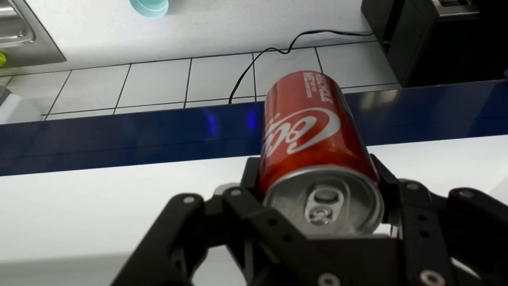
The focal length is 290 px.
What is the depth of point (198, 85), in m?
0.868
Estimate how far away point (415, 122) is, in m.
0.288
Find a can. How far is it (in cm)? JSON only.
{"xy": [318, 174], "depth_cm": 12.1}
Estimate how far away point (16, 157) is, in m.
0.297
